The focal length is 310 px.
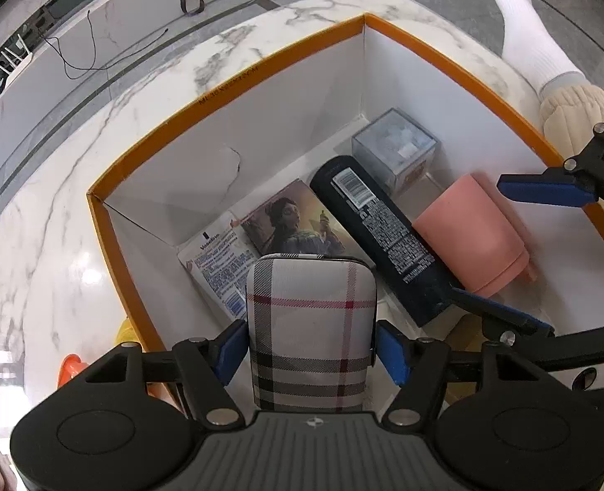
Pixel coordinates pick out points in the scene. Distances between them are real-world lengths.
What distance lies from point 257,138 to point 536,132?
0.581 ft

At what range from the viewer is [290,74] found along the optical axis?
176 millimetres

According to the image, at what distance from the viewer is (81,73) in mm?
1021

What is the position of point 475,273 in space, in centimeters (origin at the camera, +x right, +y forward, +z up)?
(10.9, 17.3, -1.7)

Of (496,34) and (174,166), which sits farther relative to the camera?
(496,34)

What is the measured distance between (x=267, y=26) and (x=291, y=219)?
0.31 m

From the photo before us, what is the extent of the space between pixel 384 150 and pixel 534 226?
117 millimetres

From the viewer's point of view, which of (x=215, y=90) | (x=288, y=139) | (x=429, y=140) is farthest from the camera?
(x=288, y=139)

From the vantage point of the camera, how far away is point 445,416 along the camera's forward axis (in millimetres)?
54

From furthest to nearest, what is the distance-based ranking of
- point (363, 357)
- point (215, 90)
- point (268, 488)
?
point (215, 90)
point (363, 357)
point (268, 488)

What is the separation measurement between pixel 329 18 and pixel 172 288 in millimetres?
392

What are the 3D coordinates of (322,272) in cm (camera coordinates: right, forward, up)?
(0.9, 13.5, -1.2)

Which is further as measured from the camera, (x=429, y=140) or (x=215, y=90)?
(x=429, y=140)

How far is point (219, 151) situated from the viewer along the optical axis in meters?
0.19

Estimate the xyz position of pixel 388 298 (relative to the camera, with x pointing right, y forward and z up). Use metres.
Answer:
(0.063, 0.216, -0.038)

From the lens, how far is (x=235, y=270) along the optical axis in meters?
0.21

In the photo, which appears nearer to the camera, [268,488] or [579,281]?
[268,488]

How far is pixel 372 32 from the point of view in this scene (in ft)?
0.56

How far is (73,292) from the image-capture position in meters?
0.26

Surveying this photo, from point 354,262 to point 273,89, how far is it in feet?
0.40

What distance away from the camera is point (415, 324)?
0.21 m

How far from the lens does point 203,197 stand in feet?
0.72

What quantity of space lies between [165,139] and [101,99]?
1269 mm
